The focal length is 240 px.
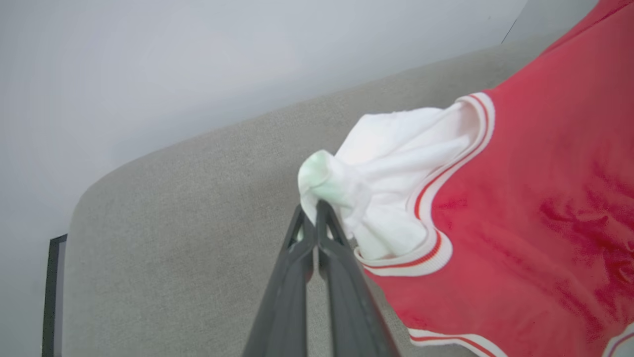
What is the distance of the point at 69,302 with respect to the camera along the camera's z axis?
10.16 inches

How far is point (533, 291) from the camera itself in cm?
21.3

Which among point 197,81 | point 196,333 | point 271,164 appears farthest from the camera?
point 197,81

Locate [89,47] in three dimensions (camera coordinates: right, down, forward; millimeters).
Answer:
(-333, -181, 342)

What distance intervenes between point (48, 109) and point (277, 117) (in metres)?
0.392

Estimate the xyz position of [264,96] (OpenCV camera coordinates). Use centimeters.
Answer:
(-10.8, -15.5, 51.5)

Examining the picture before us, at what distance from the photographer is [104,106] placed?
0.421 m

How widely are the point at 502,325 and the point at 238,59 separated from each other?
1.668ft

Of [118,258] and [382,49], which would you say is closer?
[118,258]

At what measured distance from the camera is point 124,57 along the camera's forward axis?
1.220 feet

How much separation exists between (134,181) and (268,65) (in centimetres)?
29.9

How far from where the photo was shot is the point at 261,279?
254mm

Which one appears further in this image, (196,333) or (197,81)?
(197,81)

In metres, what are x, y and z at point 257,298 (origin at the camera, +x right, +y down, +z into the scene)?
(-0.058, 0.130, 0.244)

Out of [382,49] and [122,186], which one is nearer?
[122,186]

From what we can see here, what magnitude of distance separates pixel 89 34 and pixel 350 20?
0.407m

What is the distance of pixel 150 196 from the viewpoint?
0.321 metres

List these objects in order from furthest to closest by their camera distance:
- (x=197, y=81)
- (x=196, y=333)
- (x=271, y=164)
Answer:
(x=197, y=81) → (x=271, y=164) → (x=196, y=333)

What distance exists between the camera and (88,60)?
0.357 m

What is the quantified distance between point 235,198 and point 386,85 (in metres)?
0.312

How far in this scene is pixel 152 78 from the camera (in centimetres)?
41.4

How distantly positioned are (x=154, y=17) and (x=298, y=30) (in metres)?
0.220

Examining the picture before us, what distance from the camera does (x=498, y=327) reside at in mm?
207
